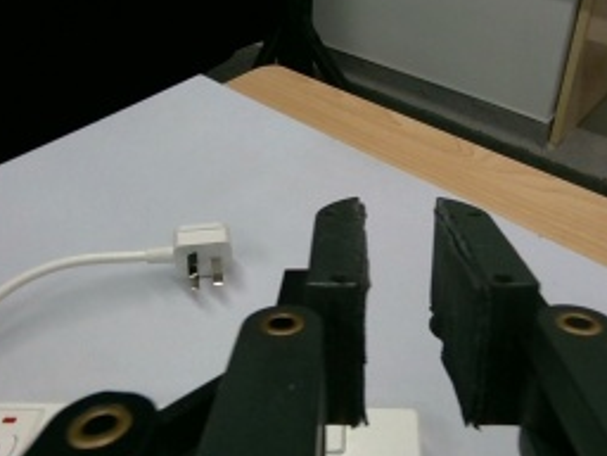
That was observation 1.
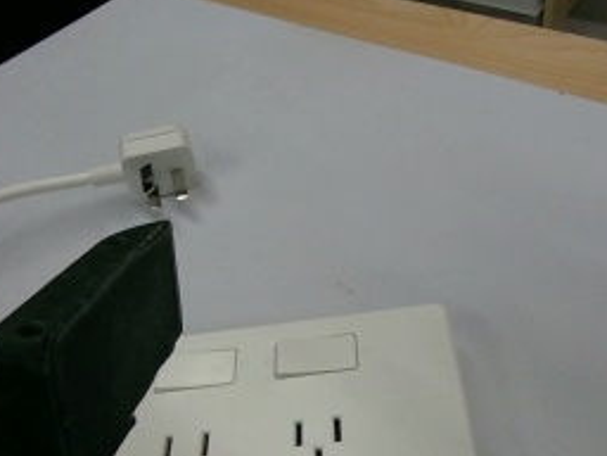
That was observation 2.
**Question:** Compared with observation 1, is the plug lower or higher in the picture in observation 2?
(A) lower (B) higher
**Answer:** (B)

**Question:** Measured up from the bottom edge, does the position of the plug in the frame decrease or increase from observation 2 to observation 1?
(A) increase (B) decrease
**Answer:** (B)

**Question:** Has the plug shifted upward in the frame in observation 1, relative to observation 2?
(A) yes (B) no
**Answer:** (B)

